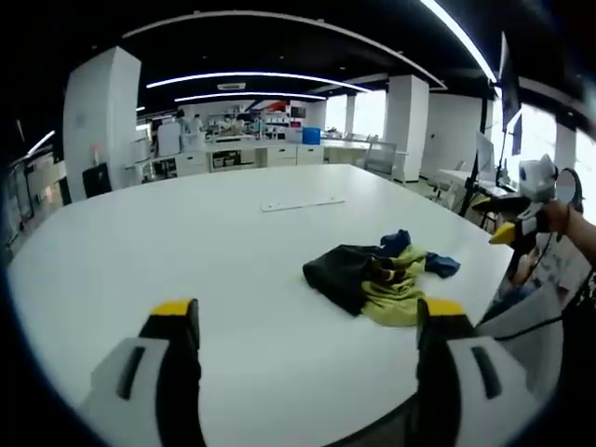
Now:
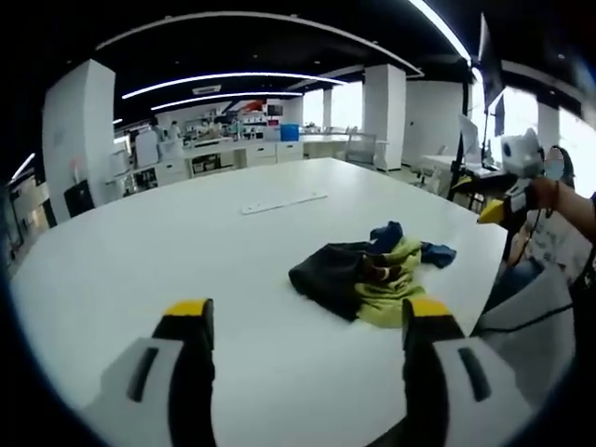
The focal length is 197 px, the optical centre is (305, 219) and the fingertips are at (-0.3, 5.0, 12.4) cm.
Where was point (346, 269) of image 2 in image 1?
[356, 268]
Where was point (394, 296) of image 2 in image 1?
[396, 297]
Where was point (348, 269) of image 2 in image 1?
[357, 267]
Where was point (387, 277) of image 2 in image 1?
[392, 278]
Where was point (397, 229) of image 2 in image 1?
[405, 237]
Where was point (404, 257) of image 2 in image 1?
[409, 263]
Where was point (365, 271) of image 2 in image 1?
[372, 271]
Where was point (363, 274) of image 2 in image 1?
[370, 273]
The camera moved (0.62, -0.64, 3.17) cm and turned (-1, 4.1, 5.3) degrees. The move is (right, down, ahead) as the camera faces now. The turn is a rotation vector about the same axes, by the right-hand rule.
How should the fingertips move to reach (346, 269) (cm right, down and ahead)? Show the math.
Match in image 1: (356, 268)
Lens distortion: too large to triangulate
Depth by eye ≈ 28.7 cm
Right of the camera ≈ 6.2 cm
Down from the camera ≈ 7.6 cm
From the fingertips = (right, down, depth) - fingertips = (6.2, 7.6, 28.7) - (-0.3, 5.0, 12.4) = (6.5, 2.6, 16.3) cm
Between the fingers? no
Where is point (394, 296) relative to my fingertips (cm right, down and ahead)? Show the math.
Match in image 1: (396, 297)
Lens distortion: significant, but it mostly cancels in the depth
Without the rotation = (396, 297) rotated by (1, -4.1, -5.3) degrees = (385, 283)
Parallax in y = 283 - 296 = -13 px
Pixels from centre = 283 - 219 = 64 px
Depth = (focal length · move down - pixels from centre · move ahead) / parallax = (197 · (-0.64) - 64 · 3.17) / (-13) = (-126.08 - 202.88) / (-13) = -328.96 / (-13) = 25.3 cm
Right of the camera ≈ 13.1 cm
Down from the camera ≈ 11.4 cm
From the fingertips = (right, down, depth) - fingertips = (13.1, 11.4, 25.3) - (-0.3, 5.0, 12.4) = (13.4, 6.4, 12.9) cm
Between the fingers? no
